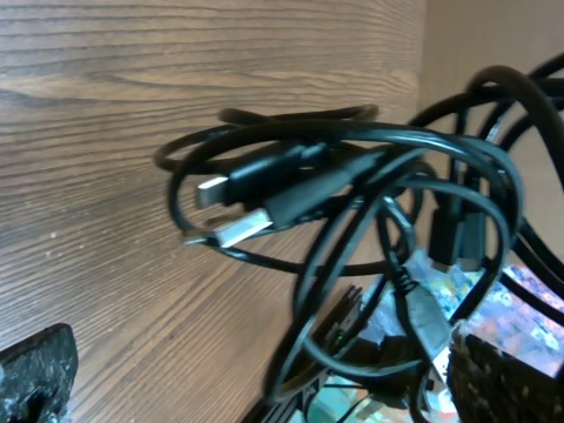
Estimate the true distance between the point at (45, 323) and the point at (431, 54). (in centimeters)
95.0 centimeters
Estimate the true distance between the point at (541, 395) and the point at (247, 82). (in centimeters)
31.8 centimeters
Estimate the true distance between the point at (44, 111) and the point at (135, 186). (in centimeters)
7.3 centimeters
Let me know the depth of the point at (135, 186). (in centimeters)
25.0 centimeters
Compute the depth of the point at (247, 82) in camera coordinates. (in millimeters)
339 millimeters
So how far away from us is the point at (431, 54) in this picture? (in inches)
35.6 inches
